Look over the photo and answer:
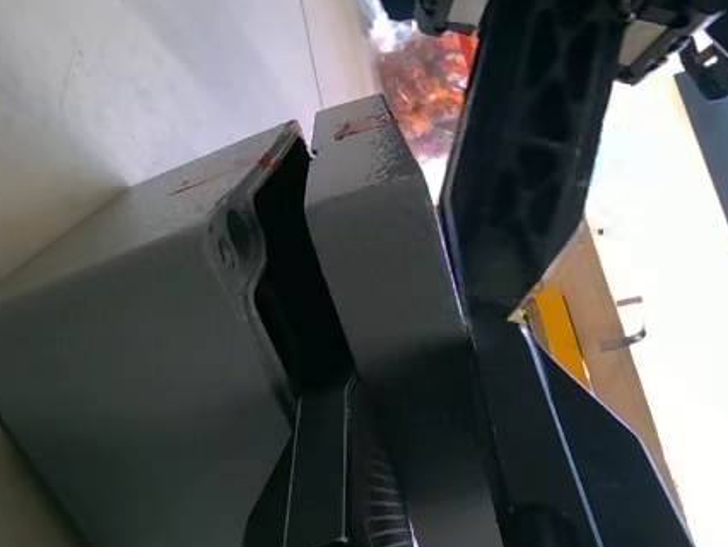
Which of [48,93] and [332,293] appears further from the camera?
[48,93]

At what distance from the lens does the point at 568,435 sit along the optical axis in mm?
67

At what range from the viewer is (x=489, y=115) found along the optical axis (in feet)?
0.369

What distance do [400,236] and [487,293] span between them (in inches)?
1.35

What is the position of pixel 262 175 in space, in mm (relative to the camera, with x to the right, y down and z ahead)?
(-16, -15, 105)

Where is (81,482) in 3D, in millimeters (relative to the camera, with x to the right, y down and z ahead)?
(-41, 30, 92)

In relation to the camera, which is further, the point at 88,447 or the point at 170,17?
the point at 170,17

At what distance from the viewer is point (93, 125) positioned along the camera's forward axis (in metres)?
0.137

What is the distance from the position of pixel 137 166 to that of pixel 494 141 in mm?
83

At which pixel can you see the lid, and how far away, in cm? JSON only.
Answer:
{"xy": [373, 306], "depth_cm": 8.4}

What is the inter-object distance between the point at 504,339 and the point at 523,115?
0.044 metres

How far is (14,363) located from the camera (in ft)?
0.282

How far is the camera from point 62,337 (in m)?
0.084

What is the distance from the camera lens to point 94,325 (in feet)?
0.273

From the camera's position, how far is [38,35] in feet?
0.411

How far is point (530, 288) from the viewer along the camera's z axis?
111 millimetres

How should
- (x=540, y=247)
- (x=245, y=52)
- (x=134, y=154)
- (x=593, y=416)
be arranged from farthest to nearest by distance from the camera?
(x=245, y=52) > (x=134, y=154) > (x=540, y=247) > (x=593, y=416)
